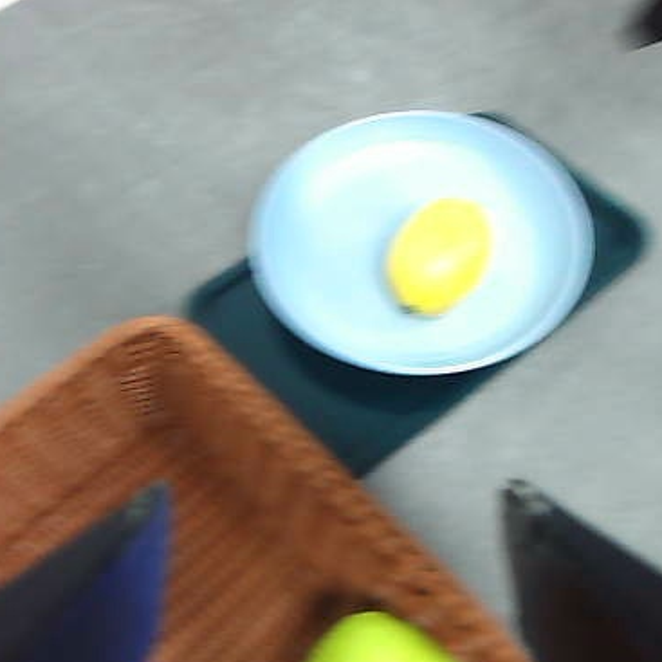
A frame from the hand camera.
<question>How far is the lemon at pixel 441,251 displaced sideways from the gripper fingers?
[A] left by 58 mm [B] right by 58 mm</question>
<answer>B</answer>
<question>What lateral offset do the fingertips have to make up to be aligned with the basket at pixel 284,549?
[A] left by 28 mm [B] right by 28 mm</question>
<answer>A</answer>
<question>What's the distance between the gripper's fingertips and the plate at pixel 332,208?
[A] 437 mm [B] 940 mm [C] 203 mm</question>
<answer>A</answer>
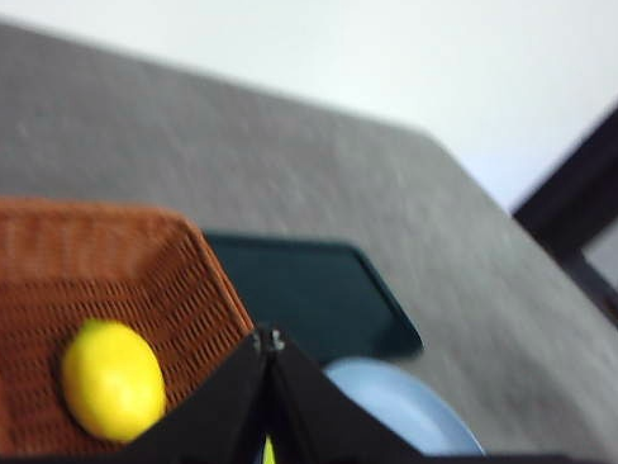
<question>How far is the basket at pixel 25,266 displaced sideways from the gripper fingers?
[A] right by 172 mm [B] left by 172 mm</question>
<answer>B</answer>
<question>What lateral offset do the fingertips have to make up to be aligned with the lemon at pixel 113,386?
[A] left by 89 mm [B] right by 89 mm</question>
<answer>A</answer>
